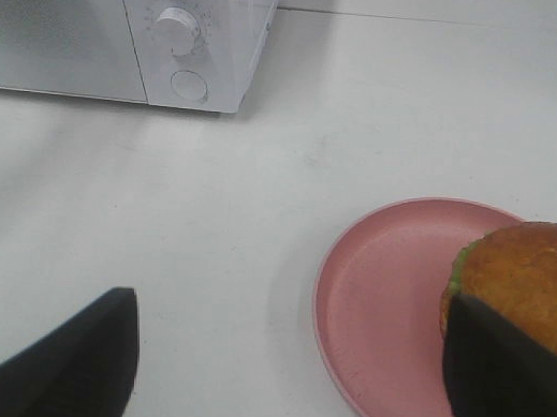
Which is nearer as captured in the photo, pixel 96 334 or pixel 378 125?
pixel 96 334

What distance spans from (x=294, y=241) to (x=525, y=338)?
1.138ft

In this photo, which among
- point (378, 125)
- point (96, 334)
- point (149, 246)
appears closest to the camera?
point (96, 334)

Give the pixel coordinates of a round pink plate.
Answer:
[383,327]

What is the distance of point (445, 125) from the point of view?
53.1 cm

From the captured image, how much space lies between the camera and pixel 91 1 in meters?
0.46

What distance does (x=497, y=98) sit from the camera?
21.99 inches

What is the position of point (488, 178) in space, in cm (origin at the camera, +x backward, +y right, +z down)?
(-48.4, 19.2, -2.7)

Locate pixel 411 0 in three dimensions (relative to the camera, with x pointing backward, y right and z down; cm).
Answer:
(-69.2, 17.4, -27.3)

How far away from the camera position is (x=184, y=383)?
367 mm

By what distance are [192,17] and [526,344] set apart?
42.2cm

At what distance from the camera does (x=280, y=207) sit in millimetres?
466

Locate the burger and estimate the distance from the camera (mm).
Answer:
[544, 285], 298 mm

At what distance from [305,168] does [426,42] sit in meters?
0.26

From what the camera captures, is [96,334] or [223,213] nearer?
[96,334]

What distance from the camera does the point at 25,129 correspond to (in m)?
0.54

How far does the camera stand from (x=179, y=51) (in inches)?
18.43

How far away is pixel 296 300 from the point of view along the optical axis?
40.6cm

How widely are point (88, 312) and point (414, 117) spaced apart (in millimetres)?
485
